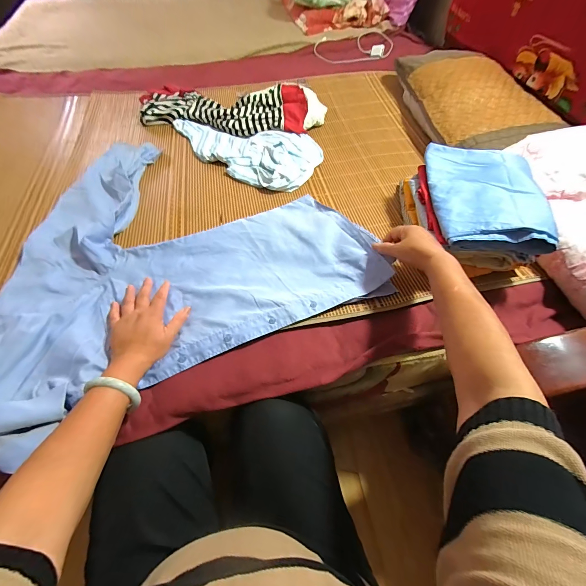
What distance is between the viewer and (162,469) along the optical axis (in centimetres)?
44.5

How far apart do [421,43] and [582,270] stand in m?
1.28

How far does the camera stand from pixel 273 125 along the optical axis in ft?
2.72

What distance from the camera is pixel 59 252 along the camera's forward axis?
0.59 meters

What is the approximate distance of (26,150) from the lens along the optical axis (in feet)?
2.53

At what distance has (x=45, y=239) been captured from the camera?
23.63 inches

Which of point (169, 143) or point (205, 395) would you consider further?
point (169, 143)

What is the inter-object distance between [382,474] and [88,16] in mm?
2165

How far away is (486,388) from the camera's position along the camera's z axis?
0.29 meters

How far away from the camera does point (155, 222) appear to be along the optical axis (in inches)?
26.03

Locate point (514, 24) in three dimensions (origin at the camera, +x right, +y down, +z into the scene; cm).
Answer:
(66.5, -80.7, 88.0)

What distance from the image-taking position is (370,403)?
0.63 metres

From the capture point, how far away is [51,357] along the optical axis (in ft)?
1.52

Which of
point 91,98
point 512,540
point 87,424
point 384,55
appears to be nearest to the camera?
point 512,540

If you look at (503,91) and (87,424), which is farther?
(503,91)

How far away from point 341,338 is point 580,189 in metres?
0.56

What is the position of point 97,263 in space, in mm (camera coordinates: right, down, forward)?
(-373, -56, 558)

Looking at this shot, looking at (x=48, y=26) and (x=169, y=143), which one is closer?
(x=169, y=143)

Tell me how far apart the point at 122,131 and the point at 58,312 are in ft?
2.10

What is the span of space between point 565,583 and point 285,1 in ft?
6.76

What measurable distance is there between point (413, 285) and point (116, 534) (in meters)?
0.61

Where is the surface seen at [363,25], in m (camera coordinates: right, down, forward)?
(0.312, -1.190, 1.305)

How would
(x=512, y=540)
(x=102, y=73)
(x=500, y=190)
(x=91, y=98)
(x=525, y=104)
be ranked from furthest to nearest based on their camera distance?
(x=102, y=73) > (x=91, y=98) > (x=525, y=104) > (x=500, y=190) > (x=512, y=540)
